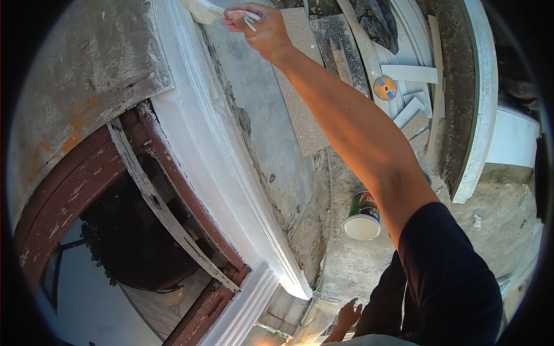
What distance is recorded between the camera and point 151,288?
0.588m

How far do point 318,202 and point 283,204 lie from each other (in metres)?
0.361

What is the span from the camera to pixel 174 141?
33.5 cm

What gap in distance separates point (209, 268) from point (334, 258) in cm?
128.3

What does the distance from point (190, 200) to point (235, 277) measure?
1.051 feet

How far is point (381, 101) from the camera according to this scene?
53.3 centimetres

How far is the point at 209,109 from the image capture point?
30.4 centimetres

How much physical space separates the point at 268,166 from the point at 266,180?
43 millimetres

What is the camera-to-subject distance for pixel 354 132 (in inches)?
7.39

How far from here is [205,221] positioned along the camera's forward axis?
430 mm

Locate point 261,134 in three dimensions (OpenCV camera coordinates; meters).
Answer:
(-0.046, -0.128, 0.501)

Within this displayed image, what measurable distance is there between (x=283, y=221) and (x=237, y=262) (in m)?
0.220

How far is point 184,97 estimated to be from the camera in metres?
0.302

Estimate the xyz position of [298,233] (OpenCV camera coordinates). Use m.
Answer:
(0.092, 0.238, 0.741)

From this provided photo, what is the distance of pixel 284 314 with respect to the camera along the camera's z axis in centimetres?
165.0

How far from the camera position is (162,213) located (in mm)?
309

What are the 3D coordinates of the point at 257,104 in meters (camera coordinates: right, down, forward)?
(-0.057, -0.216, 0.476)
